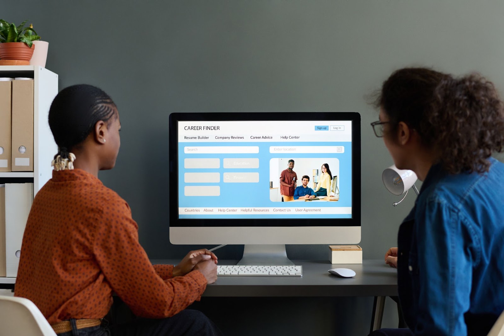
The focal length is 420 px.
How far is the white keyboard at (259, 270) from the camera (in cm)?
159.0
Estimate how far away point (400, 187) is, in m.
1.75
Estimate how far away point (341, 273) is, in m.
1.56
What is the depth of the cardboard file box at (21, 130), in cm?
178.2
